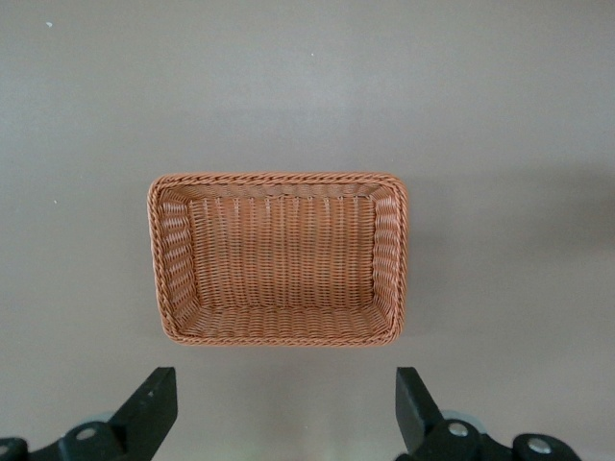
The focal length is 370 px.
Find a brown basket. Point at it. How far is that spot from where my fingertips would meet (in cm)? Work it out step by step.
Where the fingertips would meet: pixel (287, 375), depth: about 16.4 cm
Brown basket: pixel (270, 258), depth: about 55.7 cm
Ahead = object depth - fingertip depth = 55.7 - 16.4 = 39.3 cm
Right of the fingertips: about -4.9 cm
Down from the fingertips: about -2.6 cm
Straight-line distance = sqrt(ahead^2 + right^2 + down^2) = sqrt(39.3^2 + (-4.9)^2 + (-2.6)^2) = 39.7 cm
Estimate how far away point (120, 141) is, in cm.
53.2
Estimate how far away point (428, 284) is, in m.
0.57
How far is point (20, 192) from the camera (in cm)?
54.8
